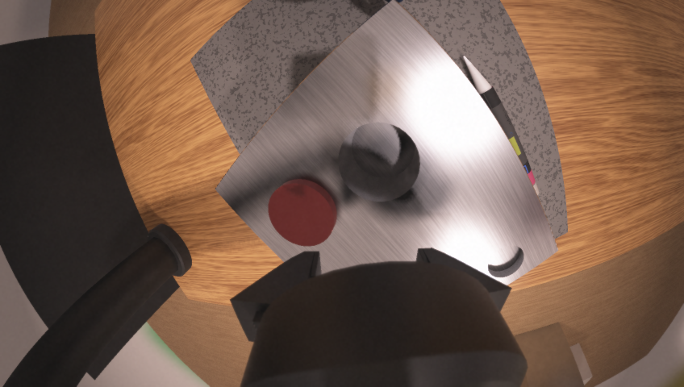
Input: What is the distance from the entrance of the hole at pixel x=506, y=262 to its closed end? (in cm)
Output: 0.8 cm
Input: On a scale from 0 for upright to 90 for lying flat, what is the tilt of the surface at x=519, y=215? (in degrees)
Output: 90°
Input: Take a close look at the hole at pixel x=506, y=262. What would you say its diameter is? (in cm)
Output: 2.9 cm
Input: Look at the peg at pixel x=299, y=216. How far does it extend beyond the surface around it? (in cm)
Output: 0.8 cm
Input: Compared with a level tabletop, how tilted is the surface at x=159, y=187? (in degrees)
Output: 0°
